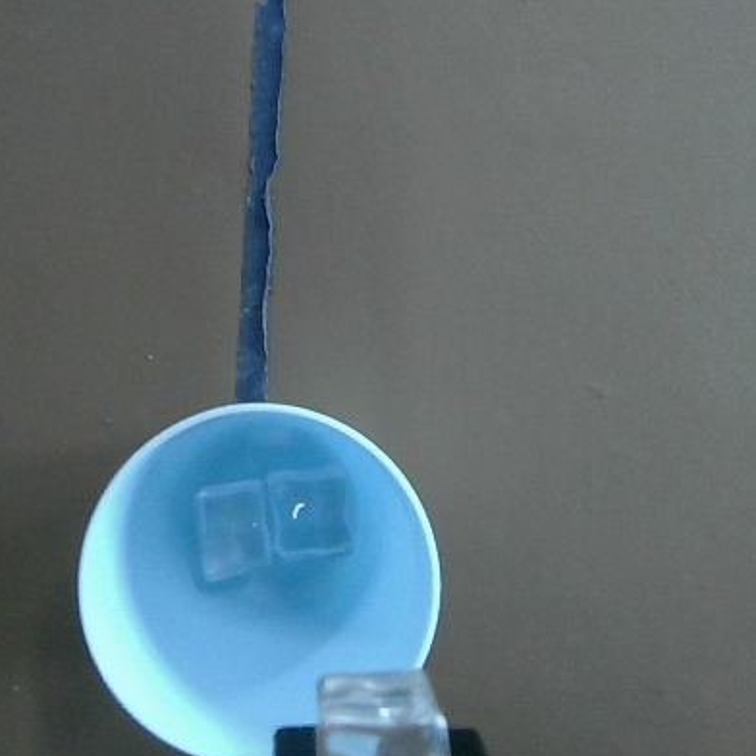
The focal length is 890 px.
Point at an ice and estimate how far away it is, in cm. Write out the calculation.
Location: (232, 527)
Edges: (228, 482), (237, 576)
Span in the image = √((237 - 228)² + (576 - 482)²) = 94 px
Real span ≈ 2.6 cm
Distance from the camera = focal length × real span / span in the image = 890 × 2.6 / 94 = 24.6 cm
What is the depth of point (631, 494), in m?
0.267
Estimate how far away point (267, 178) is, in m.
0.272
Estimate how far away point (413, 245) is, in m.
0.271
